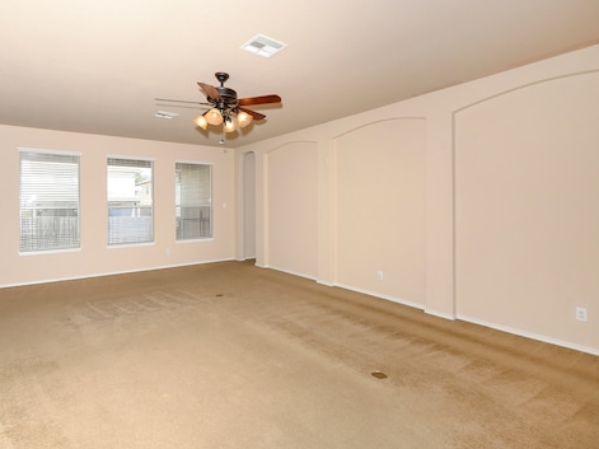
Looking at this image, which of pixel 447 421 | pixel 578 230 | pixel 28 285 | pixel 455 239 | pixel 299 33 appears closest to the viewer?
pixel 447 421

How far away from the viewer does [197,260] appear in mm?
7971

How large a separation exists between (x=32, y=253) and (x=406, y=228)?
625 cm

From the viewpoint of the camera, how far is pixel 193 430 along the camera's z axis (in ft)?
7.18

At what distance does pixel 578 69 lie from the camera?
337cm

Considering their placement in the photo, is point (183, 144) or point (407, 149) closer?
point (407, 149)

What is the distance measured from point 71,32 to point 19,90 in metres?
2.00

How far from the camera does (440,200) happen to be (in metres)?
4.47

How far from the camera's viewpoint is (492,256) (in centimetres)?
407

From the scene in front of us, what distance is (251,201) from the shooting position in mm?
8648

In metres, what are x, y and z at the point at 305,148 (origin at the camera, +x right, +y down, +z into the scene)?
(0.10, -1.43, 6.59)

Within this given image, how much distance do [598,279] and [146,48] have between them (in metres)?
4.56

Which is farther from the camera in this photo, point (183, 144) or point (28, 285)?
point (183, 144)

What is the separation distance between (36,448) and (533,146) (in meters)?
4.74

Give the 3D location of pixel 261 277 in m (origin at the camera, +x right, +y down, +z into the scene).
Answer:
(-0.73, 0.99, 6.60)

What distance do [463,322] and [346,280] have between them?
1987 mm

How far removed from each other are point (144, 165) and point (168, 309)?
377cm

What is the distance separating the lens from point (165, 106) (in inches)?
186

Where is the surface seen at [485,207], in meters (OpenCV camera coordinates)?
(2.08, -0.19, 4.10)

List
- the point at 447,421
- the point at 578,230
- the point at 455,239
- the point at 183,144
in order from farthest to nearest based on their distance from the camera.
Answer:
the point at 183,144 → the point at 455,239 → the point at 578,230 → the point at 447,421

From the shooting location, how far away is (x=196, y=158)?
7790 millimetres

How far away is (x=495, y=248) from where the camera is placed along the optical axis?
13.3ft
